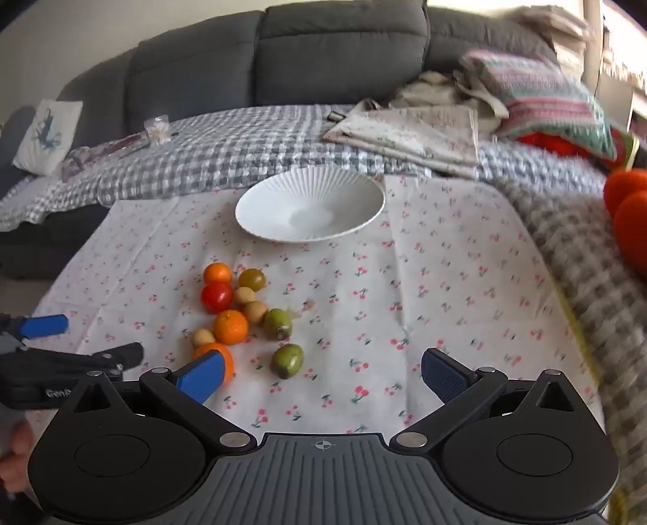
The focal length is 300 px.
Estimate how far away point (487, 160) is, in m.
0.48
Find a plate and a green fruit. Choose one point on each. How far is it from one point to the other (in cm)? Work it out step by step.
Plate: pixel (313, 203), depth ≈ 48.6 cm
Green fruit: pixel (286, 363), depth ≈ 26.7 cm
Difference in the image plane ≈ 20.3 cm
Depth difference = 48.6 - 26.7 = 21.9 cm
Distance = √(difference in the image plane² + depth difference²) = √(20.3² + 21.9²) = 29.9 cm
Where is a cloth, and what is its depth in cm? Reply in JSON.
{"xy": [436, 137], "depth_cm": 55.6}
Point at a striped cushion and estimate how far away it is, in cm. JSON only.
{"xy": [546, 101], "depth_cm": 44.5}
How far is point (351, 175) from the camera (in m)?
0.49
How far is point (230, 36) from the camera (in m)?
0.83
